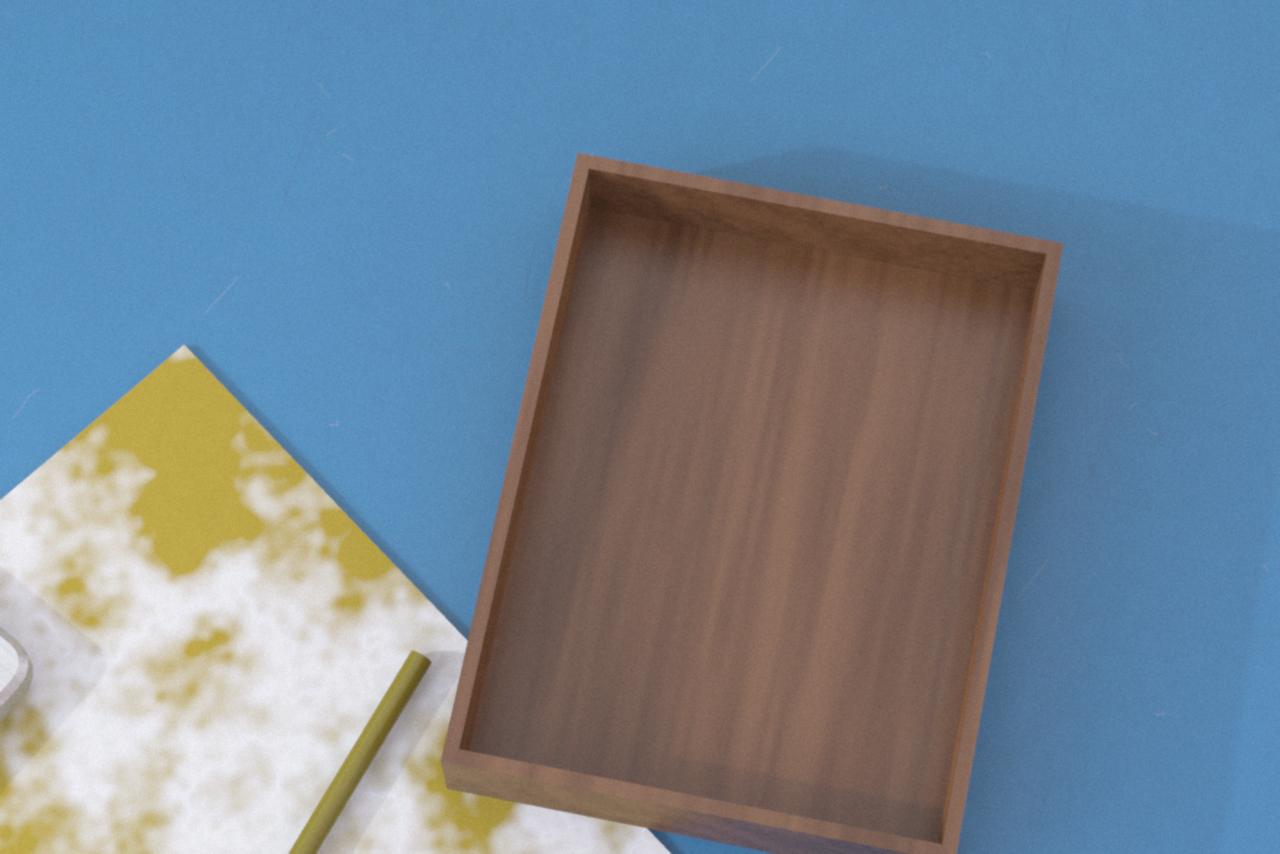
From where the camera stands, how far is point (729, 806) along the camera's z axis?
85.0cm

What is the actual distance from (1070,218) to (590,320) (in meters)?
0.13

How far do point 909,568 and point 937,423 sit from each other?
39 millimetres

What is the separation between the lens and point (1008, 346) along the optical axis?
0.92m

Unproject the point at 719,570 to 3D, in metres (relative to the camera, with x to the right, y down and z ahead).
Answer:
(0.020, 0.036, 0.896)

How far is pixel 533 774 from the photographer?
852 mm

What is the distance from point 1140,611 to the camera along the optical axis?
2.945 ft

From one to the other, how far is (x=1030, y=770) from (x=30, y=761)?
24.7 cm

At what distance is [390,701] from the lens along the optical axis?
882mm

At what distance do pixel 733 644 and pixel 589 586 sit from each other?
0.04 m

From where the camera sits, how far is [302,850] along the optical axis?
86.9 centimetres

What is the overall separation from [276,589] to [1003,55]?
0.785 feet

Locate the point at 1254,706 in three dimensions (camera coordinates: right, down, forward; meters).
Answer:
(0.153, 0.070, 0.890)

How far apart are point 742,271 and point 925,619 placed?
0.10 meters

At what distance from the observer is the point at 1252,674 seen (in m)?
0.89

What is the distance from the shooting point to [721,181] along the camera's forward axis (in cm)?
90.2

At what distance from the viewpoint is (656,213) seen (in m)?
0.92

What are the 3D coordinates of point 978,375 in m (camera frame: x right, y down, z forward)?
(0.087, -0.013, 0.913)
